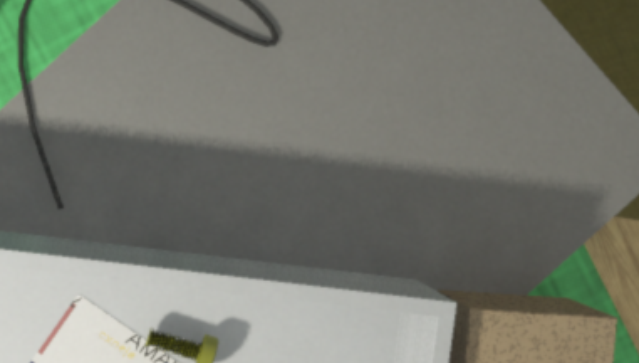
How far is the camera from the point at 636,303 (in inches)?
51.85

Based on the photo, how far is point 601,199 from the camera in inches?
21.59

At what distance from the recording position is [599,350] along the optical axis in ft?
1.599

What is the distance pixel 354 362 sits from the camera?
52.6 cm
